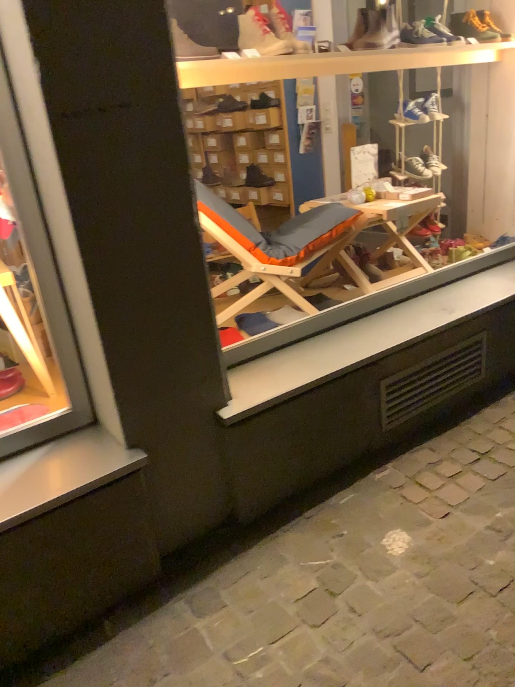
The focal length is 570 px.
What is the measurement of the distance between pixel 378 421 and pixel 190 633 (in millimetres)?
1030

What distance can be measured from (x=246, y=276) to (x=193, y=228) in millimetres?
765

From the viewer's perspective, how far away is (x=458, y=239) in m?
3.25

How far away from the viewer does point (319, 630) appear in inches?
59.6

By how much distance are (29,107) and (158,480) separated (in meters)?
1.09

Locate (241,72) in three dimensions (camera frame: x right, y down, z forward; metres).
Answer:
(-0.06, -0.99, 2.14)

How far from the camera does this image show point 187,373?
1.70 m

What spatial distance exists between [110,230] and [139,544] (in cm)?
92

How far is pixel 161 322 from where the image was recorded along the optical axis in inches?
63.1

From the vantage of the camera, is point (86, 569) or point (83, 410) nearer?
point (86, 569)

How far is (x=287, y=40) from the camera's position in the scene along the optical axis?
2.21m

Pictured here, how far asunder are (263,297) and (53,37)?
4.45 feet

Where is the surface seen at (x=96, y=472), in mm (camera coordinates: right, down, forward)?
(-439, 374, 1559)

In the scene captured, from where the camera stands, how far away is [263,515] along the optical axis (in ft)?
6.34

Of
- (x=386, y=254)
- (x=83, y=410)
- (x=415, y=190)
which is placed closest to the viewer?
(x=83, y=410)

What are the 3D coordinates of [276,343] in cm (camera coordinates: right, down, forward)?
(7, 3, 211)

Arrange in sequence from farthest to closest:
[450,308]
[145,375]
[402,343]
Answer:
1. [450,308]
2. [402,343]
3. [145,375]

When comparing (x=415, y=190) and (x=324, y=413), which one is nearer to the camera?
(x=324, y=413)

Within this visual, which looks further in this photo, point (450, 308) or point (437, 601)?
point (450, 308)

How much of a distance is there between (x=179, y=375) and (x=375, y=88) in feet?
8.78

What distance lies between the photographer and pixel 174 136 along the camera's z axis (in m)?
1.48

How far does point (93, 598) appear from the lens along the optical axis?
164cm

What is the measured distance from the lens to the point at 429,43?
2609mm
